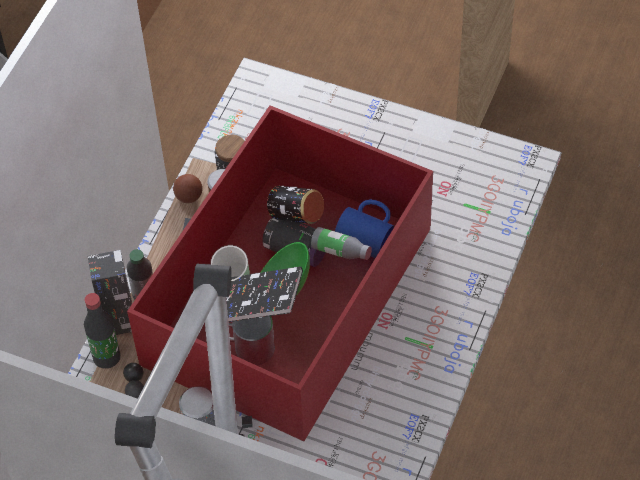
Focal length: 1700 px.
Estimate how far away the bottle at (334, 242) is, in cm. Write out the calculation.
Real size ≈ 13.3 cm
Edges: (312, 236), (370, 254)
Apparent size = √((370 − 312)² + (254 − 236)²) = 61 px
Distance = focal length × real size ÷ apparent size = 1700 × 13.3 ÷ 61 = 370.7 cm
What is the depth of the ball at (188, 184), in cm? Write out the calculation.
Real size ≈ 6.3 cm
Edges: (188, 174), (188, 202)
Apparent size = 202 − 174 = 28 px
Distance = focal length × real size ÷ apparent size = 1700 × 6.3 ÷ 28 = 382.5 cm
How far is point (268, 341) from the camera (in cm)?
357.6
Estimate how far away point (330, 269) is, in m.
3.761
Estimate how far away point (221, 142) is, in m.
3.830
